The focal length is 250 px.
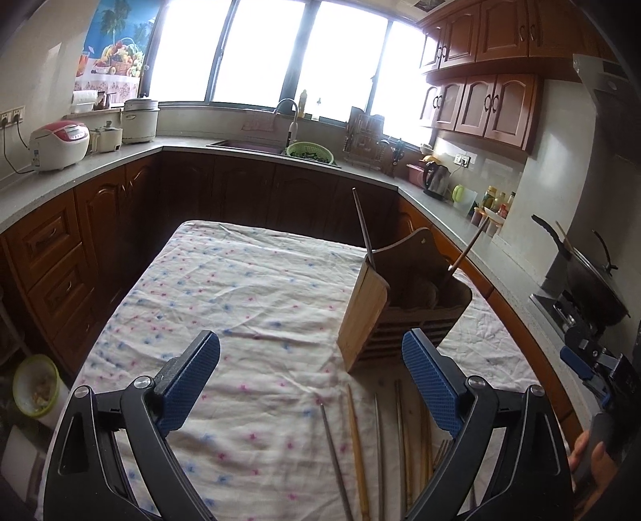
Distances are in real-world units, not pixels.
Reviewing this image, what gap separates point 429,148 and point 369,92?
27.40 inches

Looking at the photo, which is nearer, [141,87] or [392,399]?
[392,399]

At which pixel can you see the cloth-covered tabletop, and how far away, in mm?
[248, 281], 412 mm

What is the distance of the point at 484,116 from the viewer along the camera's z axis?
87.7cm

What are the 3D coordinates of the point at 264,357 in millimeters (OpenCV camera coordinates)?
(-56, 118, 292)

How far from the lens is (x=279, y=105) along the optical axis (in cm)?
153.3

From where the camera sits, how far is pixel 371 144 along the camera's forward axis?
1558 millimetres

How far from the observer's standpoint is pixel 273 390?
0.254 metres

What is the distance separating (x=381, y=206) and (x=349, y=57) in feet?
4.450

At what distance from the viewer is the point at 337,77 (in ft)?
5.222

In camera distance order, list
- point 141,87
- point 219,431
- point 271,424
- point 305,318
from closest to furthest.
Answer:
point 219,431 → point 271,424 → point 305,318 → point 141,87

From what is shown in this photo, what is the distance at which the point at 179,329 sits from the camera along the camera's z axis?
29.1 centimetres

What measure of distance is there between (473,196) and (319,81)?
145.6 centimetres

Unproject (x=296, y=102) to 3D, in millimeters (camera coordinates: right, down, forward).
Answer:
(-92, -1246, 1630)

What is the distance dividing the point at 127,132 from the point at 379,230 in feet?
5.641

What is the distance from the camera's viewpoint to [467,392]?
0.201 ft

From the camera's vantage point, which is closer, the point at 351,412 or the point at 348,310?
the point at 351,412

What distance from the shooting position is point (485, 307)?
504 mm
